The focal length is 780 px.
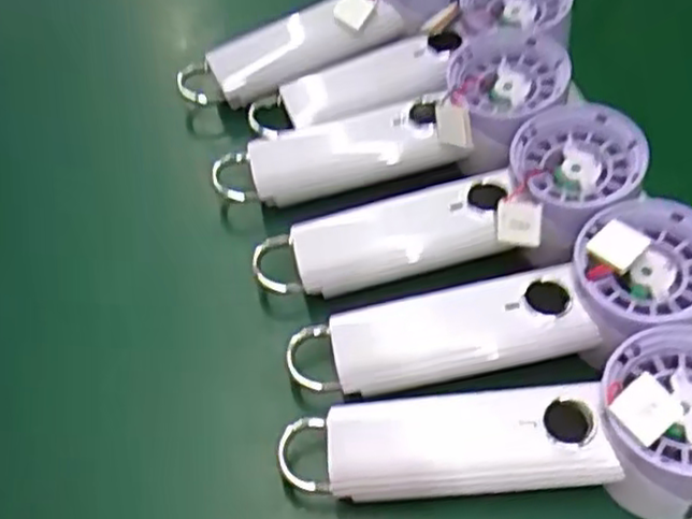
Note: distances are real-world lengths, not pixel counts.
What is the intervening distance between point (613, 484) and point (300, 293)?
0.557 feet

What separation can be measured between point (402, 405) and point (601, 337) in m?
0.09

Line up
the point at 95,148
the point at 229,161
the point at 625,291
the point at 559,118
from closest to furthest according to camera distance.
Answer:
1. the point at 625,291
2. the point at 559,118
3. the point at 229,161
4. the point at 95,148

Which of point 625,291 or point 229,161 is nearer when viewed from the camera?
point 625,291

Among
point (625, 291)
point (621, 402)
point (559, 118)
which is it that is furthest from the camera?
point (559, 118)

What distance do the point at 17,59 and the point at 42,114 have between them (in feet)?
0.35

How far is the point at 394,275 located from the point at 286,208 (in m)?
0.08

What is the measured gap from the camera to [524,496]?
0.33 meters

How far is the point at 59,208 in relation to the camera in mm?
1492

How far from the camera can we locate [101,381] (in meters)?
1.24

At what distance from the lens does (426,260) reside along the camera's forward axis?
1.273ft

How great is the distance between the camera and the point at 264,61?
1.488 feet

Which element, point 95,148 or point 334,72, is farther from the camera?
point 95,148

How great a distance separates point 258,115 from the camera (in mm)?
467

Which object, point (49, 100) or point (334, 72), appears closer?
point (334, 72)

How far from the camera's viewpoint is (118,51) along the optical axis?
3.646ft

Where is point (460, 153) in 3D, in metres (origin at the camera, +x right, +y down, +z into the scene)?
(0.061, -0.056, 0.413)

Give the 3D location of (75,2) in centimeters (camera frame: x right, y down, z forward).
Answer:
(-43.9, -41.7, 126.6)

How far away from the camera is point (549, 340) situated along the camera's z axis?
0.35 meters

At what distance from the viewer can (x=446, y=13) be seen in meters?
0.45

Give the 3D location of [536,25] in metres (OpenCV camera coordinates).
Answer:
(0.104, -0.127, 0.423)

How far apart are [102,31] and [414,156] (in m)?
0.86

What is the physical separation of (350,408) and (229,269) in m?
0.63
